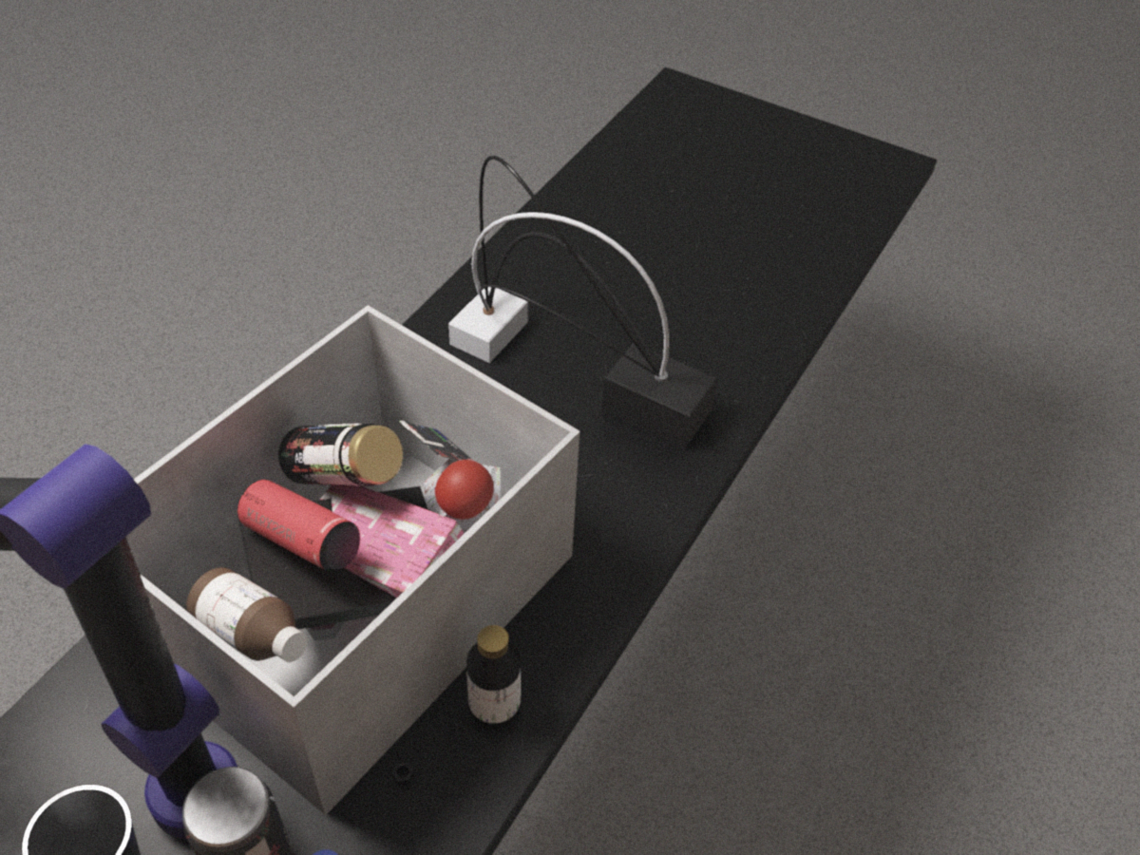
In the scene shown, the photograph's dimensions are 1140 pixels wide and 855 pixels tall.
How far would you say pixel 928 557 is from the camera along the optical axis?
8.070 ft

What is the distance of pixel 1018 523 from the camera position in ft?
8.292

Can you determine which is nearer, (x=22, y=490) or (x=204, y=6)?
(x=22, y=490)

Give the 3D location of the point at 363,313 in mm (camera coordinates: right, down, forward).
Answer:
(-231, -127, 1307)

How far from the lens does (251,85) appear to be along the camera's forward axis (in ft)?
11.645

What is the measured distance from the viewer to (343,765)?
112.5 cm

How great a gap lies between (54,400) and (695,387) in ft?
5.893

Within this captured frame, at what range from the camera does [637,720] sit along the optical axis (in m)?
2.185

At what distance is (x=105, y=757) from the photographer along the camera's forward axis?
46.47 inches

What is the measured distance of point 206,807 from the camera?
100.1 cm

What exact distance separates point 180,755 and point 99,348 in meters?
1.964

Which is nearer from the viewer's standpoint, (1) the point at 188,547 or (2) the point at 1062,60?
(1) the point at 188,547

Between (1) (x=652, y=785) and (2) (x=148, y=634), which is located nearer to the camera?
(2) (x=148, y=634)

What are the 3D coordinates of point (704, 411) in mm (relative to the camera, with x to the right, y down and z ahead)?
(172, -20, 1490)

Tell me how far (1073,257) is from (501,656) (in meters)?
2.547

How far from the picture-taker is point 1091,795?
2.117m

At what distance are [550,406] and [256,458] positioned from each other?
0.408 m
